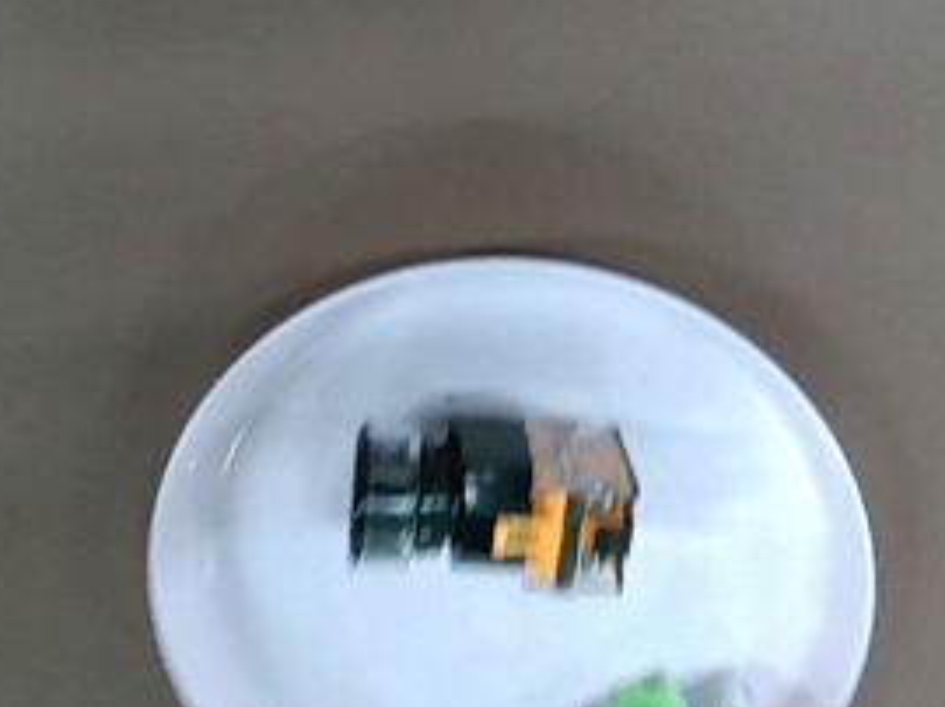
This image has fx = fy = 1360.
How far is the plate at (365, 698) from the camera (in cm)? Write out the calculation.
Physical size ≈ 18.4 cm
Edge pixels: (155, 630), (858, 502)
Apparent size = √((858 - 155)² + (630 - 502)²) = 715 px
Depth = focal length × physical size / apparent size = 1360 × 18.4 / 715 = 35.0 cm
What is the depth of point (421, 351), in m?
0.339
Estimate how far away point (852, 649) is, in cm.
35.0
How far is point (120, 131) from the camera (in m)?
0.326
